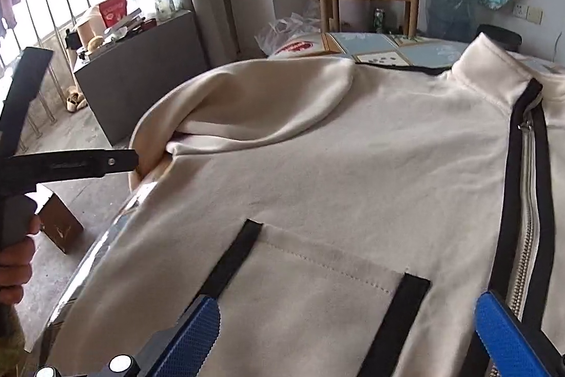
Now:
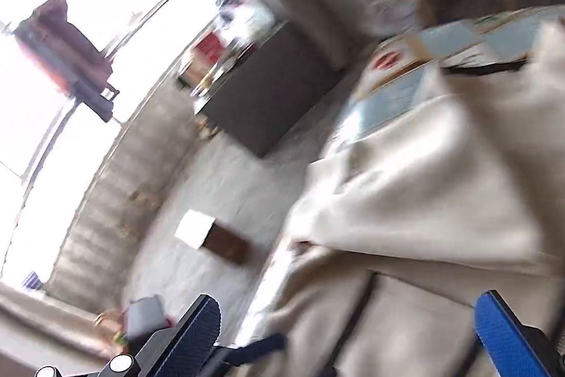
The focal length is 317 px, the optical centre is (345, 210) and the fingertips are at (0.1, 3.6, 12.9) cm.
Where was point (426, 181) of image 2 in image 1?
[327, 138]
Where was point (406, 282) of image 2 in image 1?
[294, 232]
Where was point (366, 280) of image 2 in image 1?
[240, 233]
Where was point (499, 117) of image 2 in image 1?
[410, 103]
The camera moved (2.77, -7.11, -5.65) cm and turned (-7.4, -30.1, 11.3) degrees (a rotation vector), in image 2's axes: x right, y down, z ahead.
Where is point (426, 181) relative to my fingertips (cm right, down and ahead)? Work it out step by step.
In image 1: (327, 138)
Lens distortion: small
With the camera's turn undone = (327, 138) rotated by (7.4, 30.1, -11.3) degrees = (486, 70)
Shift in y = 70 − 181 = -111 px
Pixels from centre = 70 − 210 = -140 px
Depth = (focal length × move down − pixels from centre × move ahead) / shift = (317 × (-7.11) − (-140) × (-5.65)) / (-111) = (-2253.87 − 791) / (-111) = -3044.87 / (-111) = 27.4 cm
Right of the camera ≈ 7.2 cm
Down from the camera ≈ -2.6 cm
From the fingertips = (right, down, depth) − fingertips = (7.2, -2.6, 27.4) − (0.1, 3.6, 12.9) = (7.1, -6.2, 14.5) cm
Between the fingers? no
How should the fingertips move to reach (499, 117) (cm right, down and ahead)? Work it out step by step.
In image 1: (410, 103)
Lens distortion: large, but it mostly cancels out here
With the camera's turn undone = (410, 103) rotated by (7.4, 30.1, -11.3) degrees = (599, -22)
Shift in y = -22 − 117 = -139 px
Pixels from centre = -22 − 210 = -232 px
Depth = (focal length × move down − pixels from centre × move ahead) / shift = (317 × (-7.11) − (-232) × (-5.65)) / (-139) = (-2253.87 − 1310.8) / (-139) = -3564.67 / (-139) = 25.6 cm
Right of the camera ≈ 14.1 cm
Down from the camera ≈ -8.5 cm
From the fingertips = (right, down, depth) − fingertips = (14.1, -8.5, 25.6) − (0.1, 3.6, 12.9) = (14.0, -12.1, 12.7) cm
Between the fingers? no
